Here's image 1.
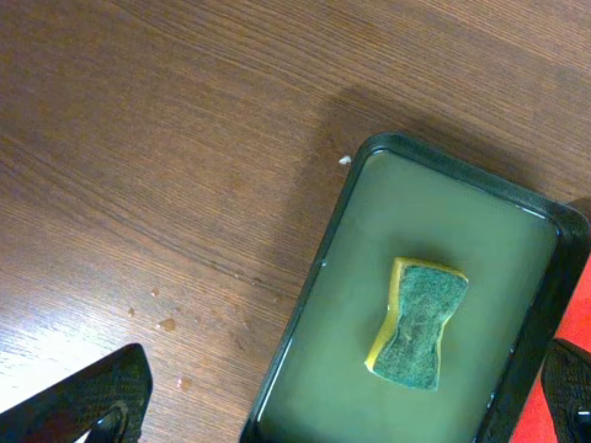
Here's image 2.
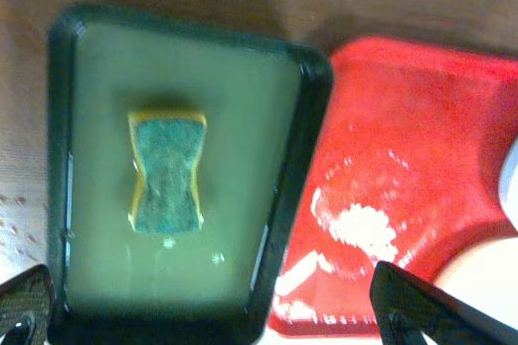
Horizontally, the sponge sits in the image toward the left.
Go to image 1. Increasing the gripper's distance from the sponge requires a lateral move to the left.
